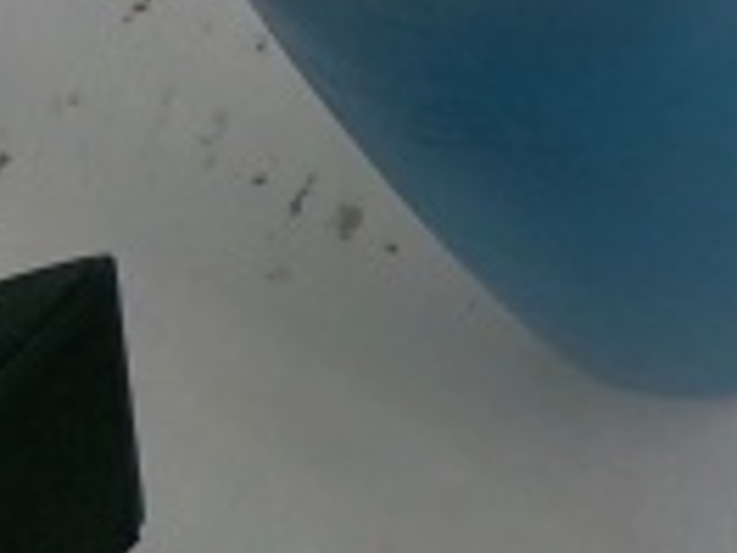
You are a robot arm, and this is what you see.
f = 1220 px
Quick one: depth of the spot at [97, 187]?
1: 403 mm
2: 238 mm
2
what is distance of the spot at [605, 488] to the camera
1: 354 mm
2: 195 mm
2
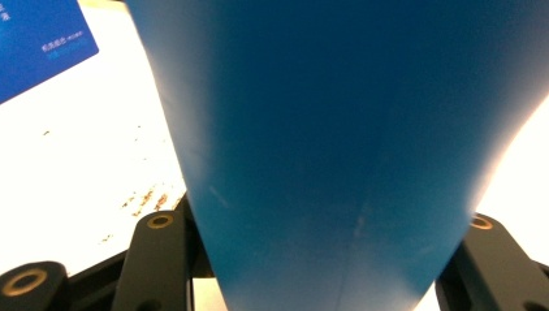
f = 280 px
Quick one: depth of the blue bottle at [324, 142]?
1: 41 mm
2: 169 mm
3: 83 mm
1
what is distance of the spot at [57, 195] to the camera
1: 186 mm
2: 87 mm
1
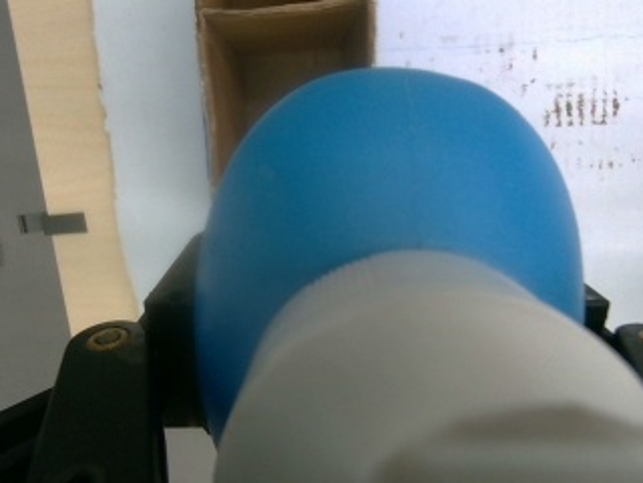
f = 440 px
Quick one: depth of the box at [282, 77]?
1: 209 mm
2: 109 mm
3: 766 mm
4: 401 mm
4
what is distance of the spot at [595, 75] to the camera
1: 413 mm
2: 1048 mm
3: 1669 mm
4: 658 mm
1
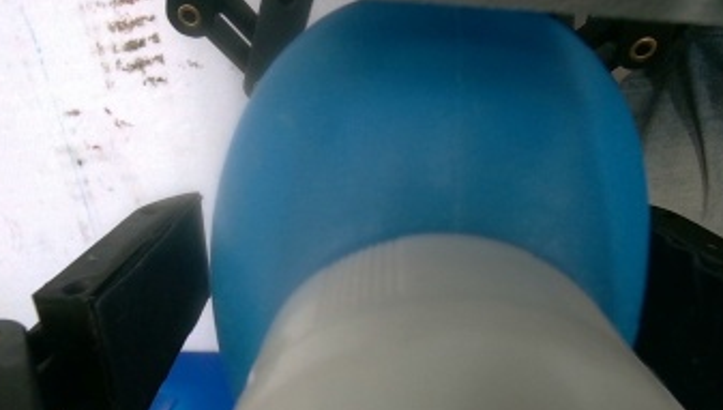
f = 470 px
Quick one: depth of the whitish cap at [455, 372]?
1: 27 mm
2: 47 mm
2
what is distance of the spot at [168, 114] to the camera
1: 136 mm
2: 66 mm
3: 277 mm
4: 32 mm
3
